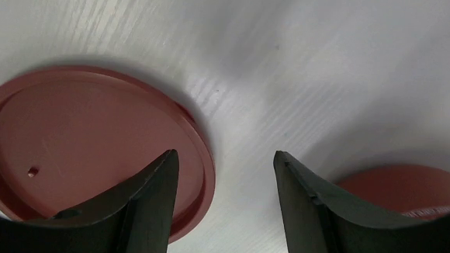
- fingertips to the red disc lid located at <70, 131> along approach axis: 2.8 cm
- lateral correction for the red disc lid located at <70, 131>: 9.4 cm to the left
